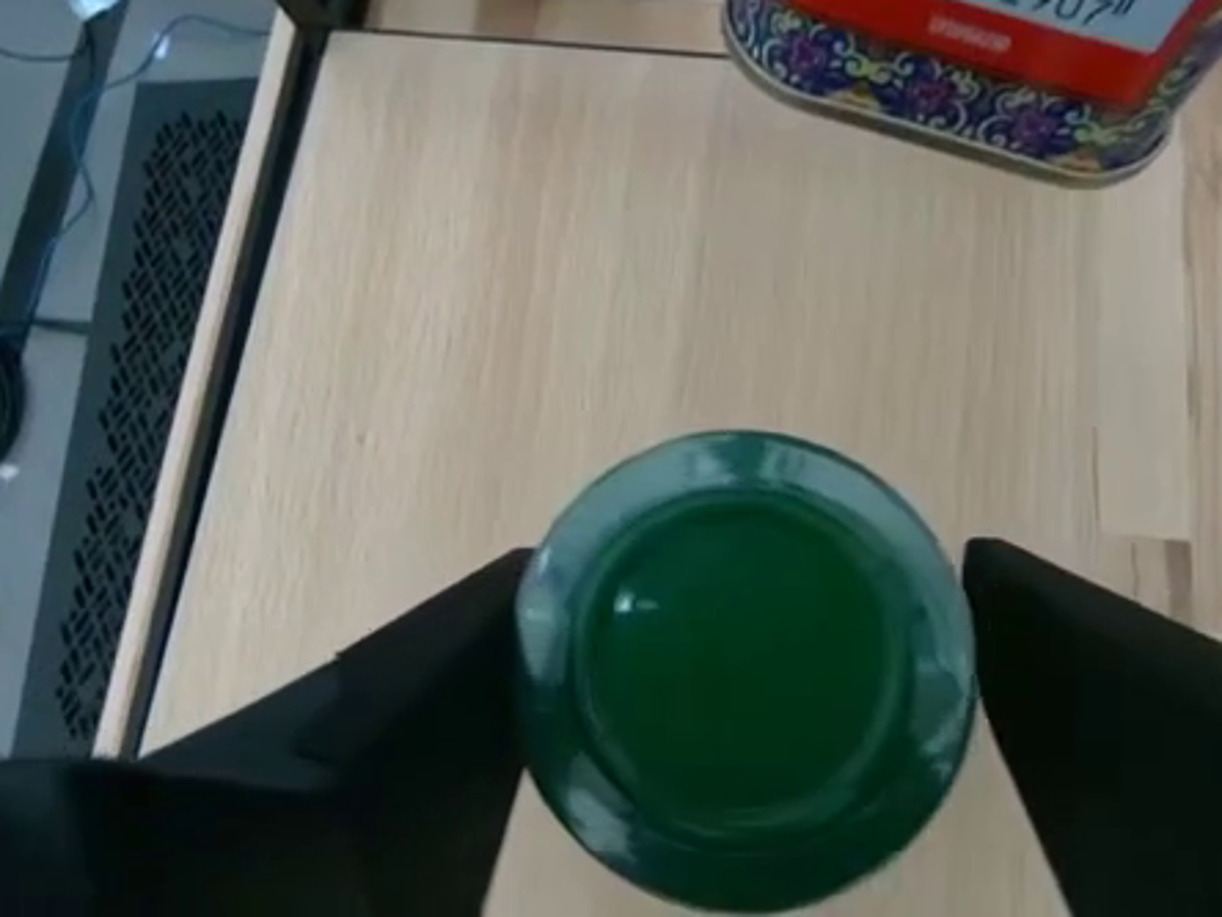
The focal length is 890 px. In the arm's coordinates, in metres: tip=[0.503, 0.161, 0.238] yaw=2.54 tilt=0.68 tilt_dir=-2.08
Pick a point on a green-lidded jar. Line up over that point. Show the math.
Green-lidded jar: at (749, 692)
Where the gripper would land: (768, 585)
Error right in the picture ≈ -0.003 m
Error up in the picture ≈ -0.014 m
Picture right, in the arm's axes = (cos(yaw), sin(yaw)) = (cos(2.54), sin(2.54)) = (-0.824, 0.566)
Picture up, in the arm's axes = (-sin(yaw), cos(yaw)) = (-0.566, -0.824)
Move = error right * picture right + error up * picture up = -0.003 * (-0.824, 0.566) + (-0.014) * (-0.566, -0.824) = (0.010, 0.010) m
New position = tip + move = (0.503, 0.161) + (0.010, 0.010) = (0.513, 0.171) m
Distance to move = sqrt(0.010^2 + 0.010^2) = 0.014 m
Lined up already (within 0.02 m)? 0.014 < 0.02, so yes
